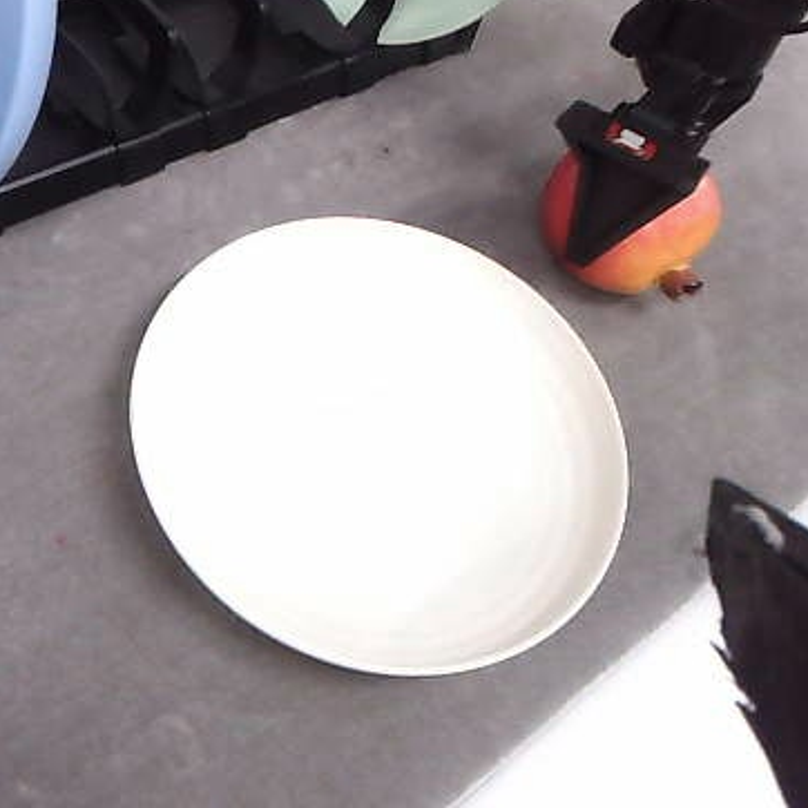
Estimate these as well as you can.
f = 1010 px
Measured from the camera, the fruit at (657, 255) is 18.8 in away.
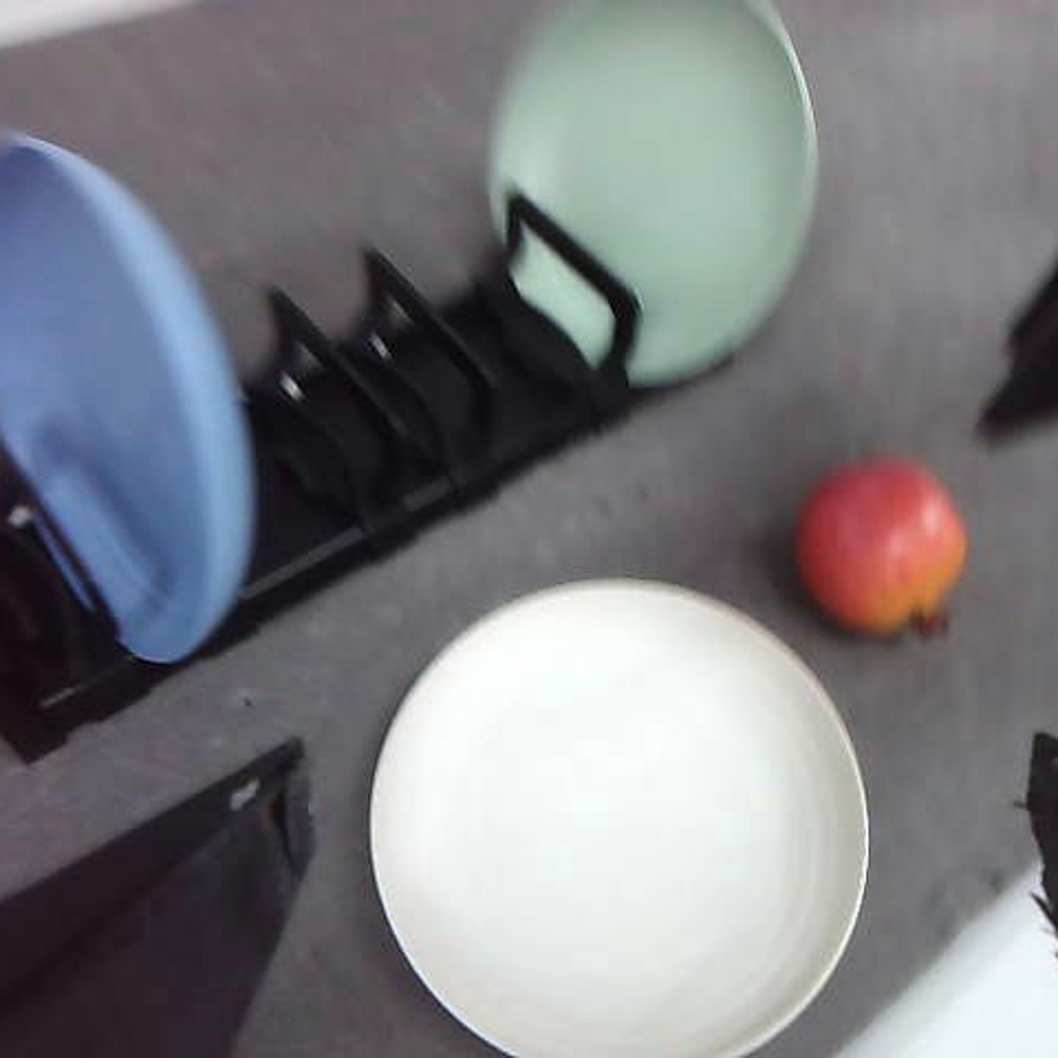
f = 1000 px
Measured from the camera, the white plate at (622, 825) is 16.9 in away.
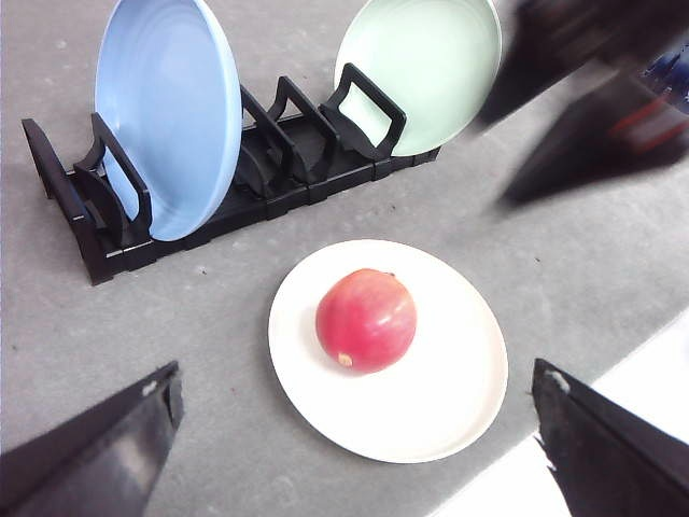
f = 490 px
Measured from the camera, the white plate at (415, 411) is 15.5 in away.
